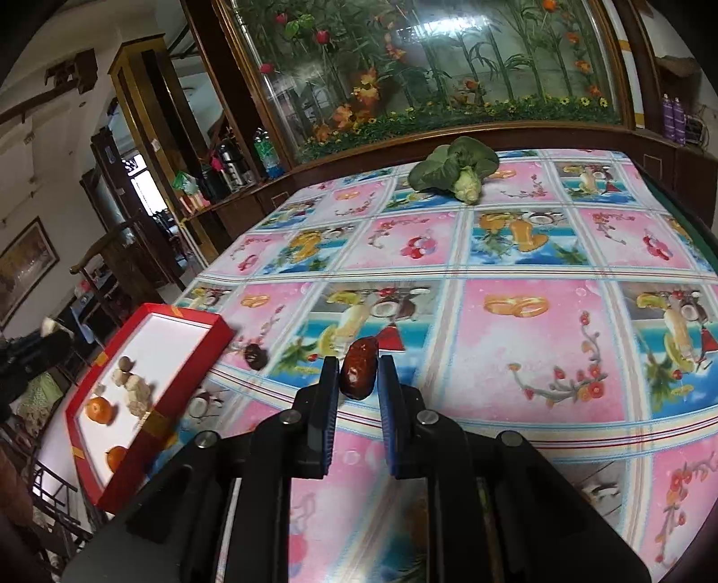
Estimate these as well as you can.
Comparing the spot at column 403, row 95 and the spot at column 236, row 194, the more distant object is the spot at column 236, row 194.
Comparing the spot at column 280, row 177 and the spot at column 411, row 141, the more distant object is the spot at column 280, row 177.
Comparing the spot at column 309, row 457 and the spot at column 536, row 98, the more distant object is the spot at column 536, row 98.
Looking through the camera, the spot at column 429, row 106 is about 1.018 meters away.
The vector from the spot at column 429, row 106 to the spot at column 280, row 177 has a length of 0.886 meters.
